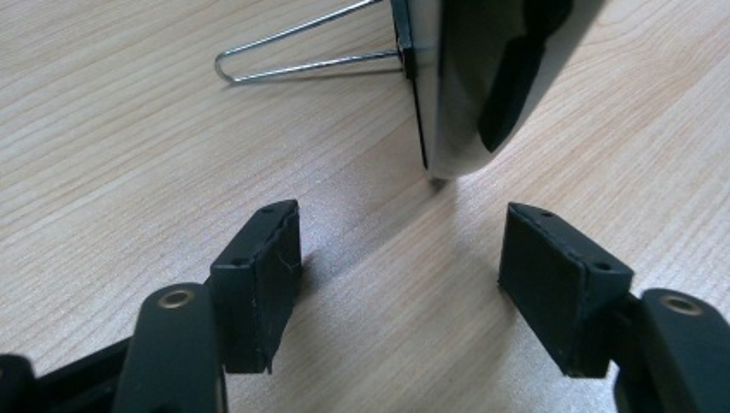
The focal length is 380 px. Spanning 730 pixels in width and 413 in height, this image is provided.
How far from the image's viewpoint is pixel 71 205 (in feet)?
0.388

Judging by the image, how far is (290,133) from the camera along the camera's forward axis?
134 mm

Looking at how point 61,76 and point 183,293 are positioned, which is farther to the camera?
point 61,76

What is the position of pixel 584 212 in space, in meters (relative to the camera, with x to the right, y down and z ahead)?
(0.069, 0.002, 0.117)

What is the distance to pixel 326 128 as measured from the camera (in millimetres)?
135

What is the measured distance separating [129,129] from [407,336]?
0.120m

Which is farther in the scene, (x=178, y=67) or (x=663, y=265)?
(x=178, y=67)

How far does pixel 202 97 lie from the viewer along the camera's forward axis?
0.143 metres

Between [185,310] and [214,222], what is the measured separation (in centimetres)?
5.9

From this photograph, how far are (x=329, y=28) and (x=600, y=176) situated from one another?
0.406 feet

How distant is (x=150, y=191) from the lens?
0.396 ft

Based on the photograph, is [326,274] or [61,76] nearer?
[326,274]

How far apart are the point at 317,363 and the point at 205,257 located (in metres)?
0.045

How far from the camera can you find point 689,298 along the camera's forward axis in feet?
0.201

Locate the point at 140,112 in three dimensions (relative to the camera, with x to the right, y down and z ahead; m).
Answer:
(-0.084, -0.035, 0.138)

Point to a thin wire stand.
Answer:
[302,52]

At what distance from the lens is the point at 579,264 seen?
0.216 ft

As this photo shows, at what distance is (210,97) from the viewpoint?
14.3cm
